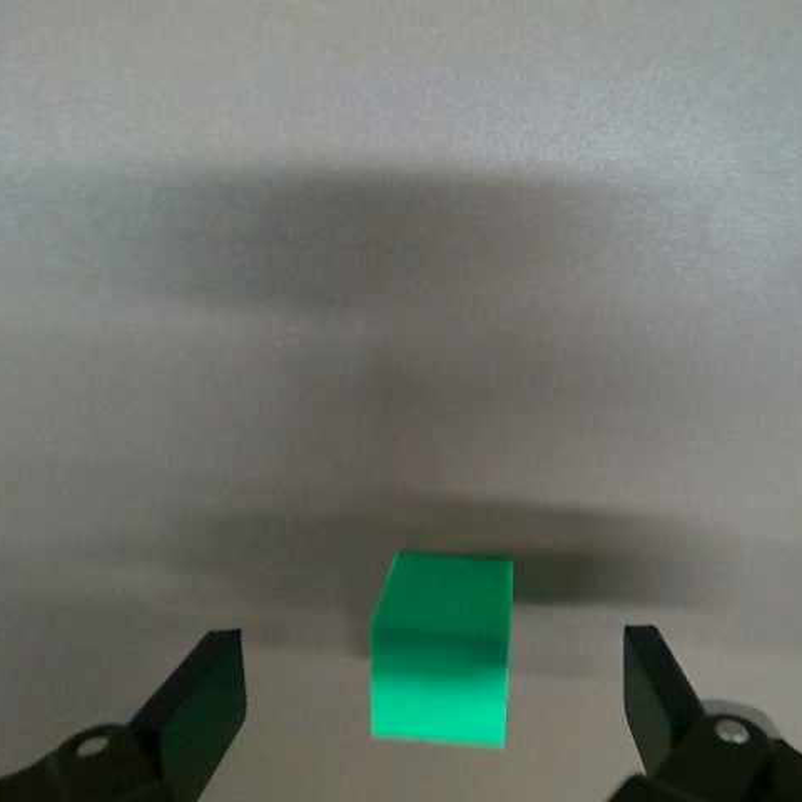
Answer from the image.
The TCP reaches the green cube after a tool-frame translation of 0.2cm right, 0.8cm up and 0.6cm back.
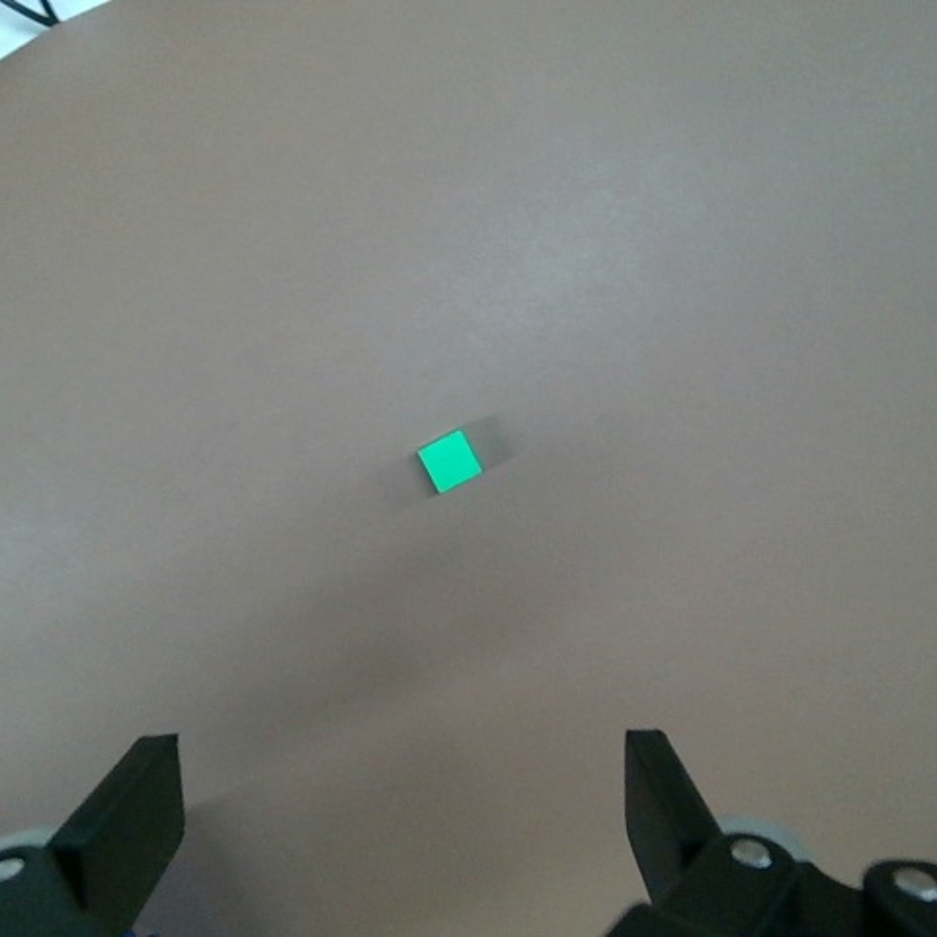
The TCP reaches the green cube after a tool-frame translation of 1.3cm right, 2.0cm up and 39.1cm forward.
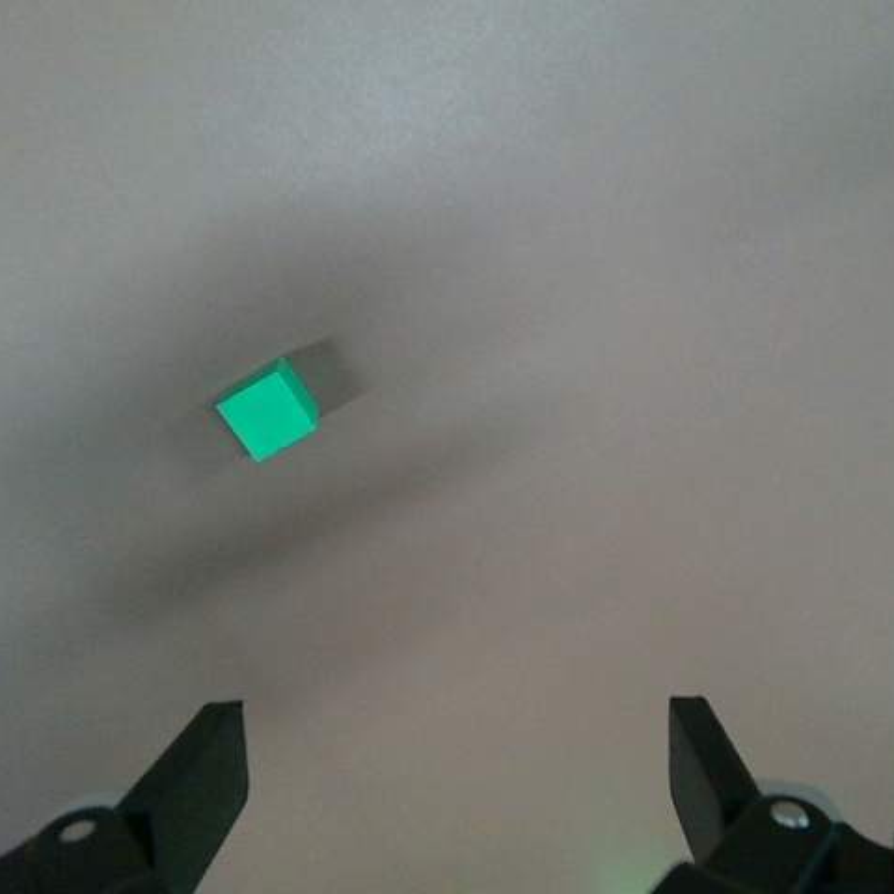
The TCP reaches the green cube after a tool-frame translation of 10.3cm left, 5.6cm up and 19.9cm forward.
